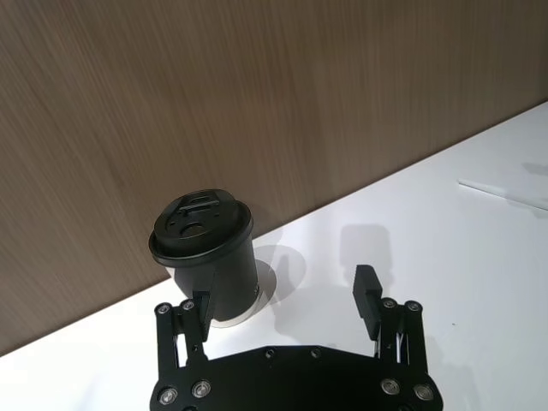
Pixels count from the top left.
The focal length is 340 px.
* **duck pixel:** Not in the image
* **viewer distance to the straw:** 39.5 centimeters
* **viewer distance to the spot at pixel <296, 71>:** 36.8 centimeters
